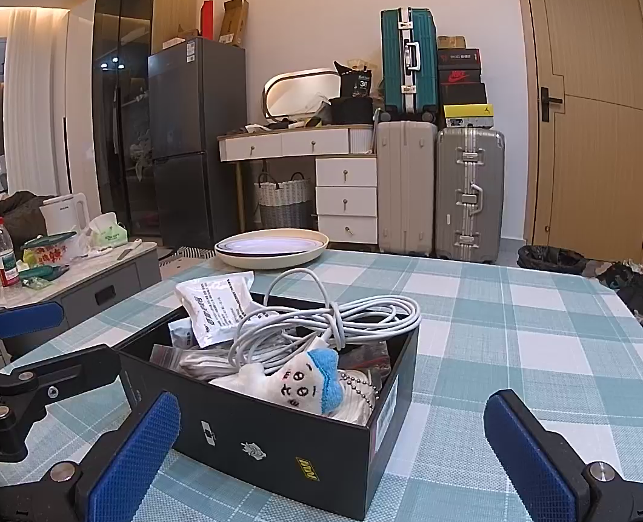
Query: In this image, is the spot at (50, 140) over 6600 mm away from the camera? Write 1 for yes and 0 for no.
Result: 0
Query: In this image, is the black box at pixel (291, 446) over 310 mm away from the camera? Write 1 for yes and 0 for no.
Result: 0
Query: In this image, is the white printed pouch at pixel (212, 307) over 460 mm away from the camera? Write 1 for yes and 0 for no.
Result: 0
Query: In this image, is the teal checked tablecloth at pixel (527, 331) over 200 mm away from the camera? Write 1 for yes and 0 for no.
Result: 1
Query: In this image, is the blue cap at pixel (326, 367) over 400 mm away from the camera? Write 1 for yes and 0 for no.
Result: 0
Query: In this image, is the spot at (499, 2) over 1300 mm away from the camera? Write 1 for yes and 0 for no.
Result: 1
